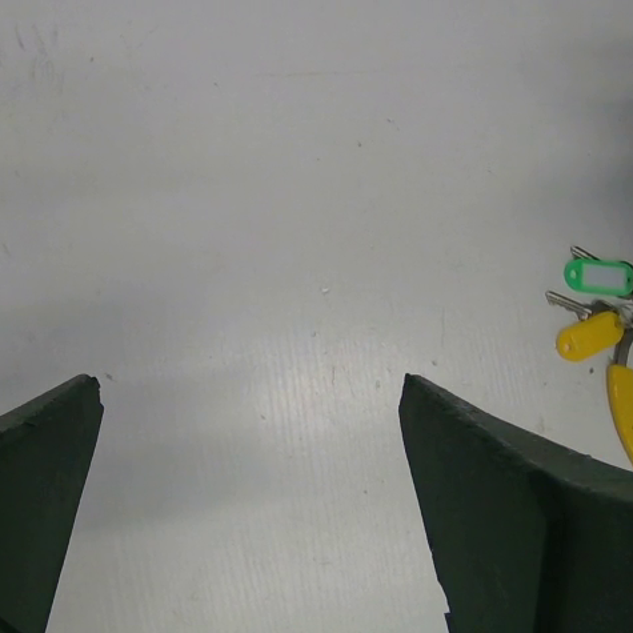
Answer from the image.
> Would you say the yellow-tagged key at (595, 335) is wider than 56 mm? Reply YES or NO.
NO
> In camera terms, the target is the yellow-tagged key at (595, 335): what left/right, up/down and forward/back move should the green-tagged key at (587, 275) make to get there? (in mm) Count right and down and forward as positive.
[+2, +40, -5]
